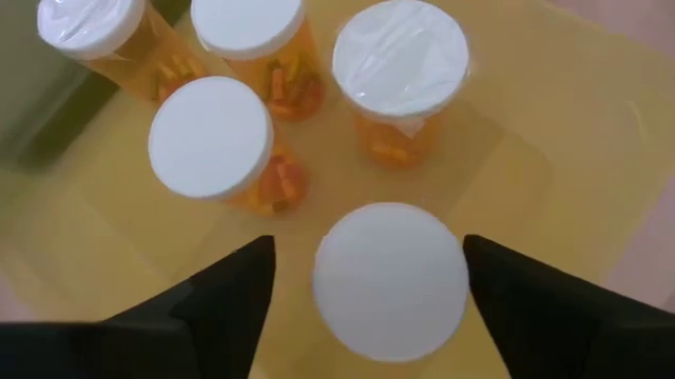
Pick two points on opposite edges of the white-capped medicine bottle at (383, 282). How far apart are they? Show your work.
Real size ≈ 4.3 cm
Endpoints: (312, 282), (468, 282)
Apparent size = 468 - 312 = 156 px
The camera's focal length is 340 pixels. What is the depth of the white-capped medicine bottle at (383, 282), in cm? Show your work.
Depth = focal length · real size / apparent size = 340 · 4.3 / 156 = 9.4 cm
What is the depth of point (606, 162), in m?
0.161
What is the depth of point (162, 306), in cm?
6.3
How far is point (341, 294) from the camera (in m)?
0.096
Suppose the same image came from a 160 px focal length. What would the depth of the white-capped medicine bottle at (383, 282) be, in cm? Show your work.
Depth = focal length · real size / apparent size = 160 · 4.3 / 156 = 4.4 cm
